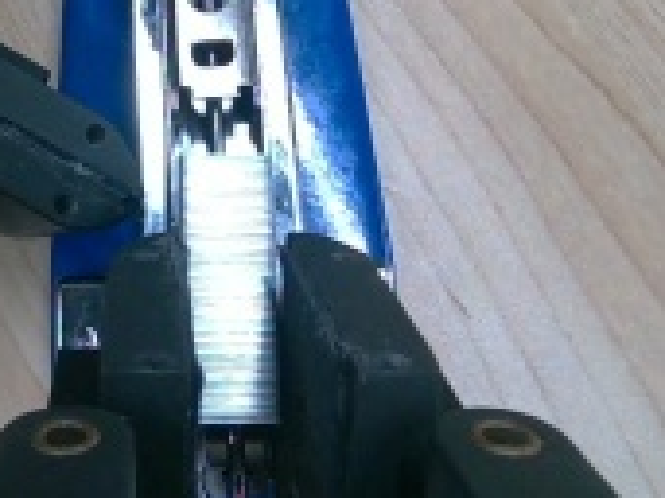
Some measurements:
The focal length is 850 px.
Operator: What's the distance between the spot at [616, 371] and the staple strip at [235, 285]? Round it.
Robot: 0.08 m
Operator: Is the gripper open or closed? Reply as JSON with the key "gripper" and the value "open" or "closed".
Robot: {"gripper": "open"}
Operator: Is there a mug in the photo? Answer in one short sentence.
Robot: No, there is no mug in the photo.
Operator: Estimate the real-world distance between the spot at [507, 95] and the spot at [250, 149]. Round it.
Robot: 0.07 m
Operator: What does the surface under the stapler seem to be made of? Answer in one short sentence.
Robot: It seems to be made of wood.
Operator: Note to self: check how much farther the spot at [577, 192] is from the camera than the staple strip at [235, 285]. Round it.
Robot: 0.06 m
